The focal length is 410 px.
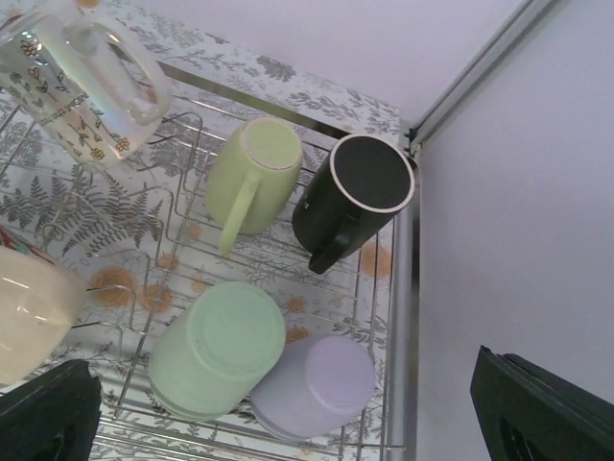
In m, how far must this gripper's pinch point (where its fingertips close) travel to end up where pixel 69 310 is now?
0.182

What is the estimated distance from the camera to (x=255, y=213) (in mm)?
381

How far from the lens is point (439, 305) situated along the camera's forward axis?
495 millimetres

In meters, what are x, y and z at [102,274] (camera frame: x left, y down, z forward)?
(0.193, 0.041, 0.378)

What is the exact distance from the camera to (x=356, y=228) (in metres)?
0.364

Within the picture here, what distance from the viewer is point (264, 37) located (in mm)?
570

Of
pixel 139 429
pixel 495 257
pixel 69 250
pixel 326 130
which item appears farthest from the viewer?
pixel 326 130

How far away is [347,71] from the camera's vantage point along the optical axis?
599mm

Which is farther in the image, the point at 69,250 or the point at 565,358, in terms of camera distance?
the point at 69,250

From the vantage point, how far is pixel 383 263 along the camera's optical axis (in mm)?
499

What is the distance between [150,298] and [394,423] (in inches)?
10.73

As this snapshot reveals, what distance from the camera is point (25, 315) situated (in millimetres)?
238

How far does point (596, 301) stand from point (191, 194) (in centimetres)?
38.1

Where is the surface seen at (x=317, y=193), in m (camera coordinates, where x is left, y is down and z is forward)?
(-0.009, -0.034, 0.381)

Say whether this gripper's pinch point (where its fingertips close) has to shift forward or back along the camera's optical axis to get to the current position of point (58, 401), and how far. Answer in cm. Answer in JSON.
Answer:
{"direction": "back", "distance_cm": 1.7}

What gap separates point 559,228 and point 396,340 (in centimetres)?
19.5

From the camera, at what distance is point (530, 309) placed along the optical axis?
37.5cm

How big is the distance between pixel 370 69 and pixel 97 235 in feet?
1.392

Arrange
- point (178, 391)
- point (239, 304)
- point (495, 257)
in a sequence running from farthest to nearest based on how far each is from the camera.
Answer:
point (495, 257) > point (178, 391) > point (239, 304)

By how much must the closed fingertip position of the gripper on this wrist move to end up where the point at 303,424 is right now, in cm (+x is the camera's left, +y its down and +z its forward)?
(0.0, 10.4, 19.6)

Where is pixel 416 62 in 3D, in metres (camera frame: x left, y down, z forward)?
(-0.149, -0.229, 0.572)

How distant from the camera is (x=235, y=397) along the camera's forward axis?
25.8 centimetres

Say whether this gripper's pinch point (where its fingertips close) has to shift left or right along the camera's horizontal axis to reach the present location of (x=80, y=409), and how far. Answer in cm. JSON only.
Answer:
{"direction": "left", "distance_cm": 4.6}

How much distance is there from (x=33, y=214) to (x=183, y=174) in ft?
0.503

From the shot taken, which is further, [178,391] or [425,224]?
[425,224]

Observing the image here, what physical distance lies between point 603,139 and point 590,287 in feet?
0.420
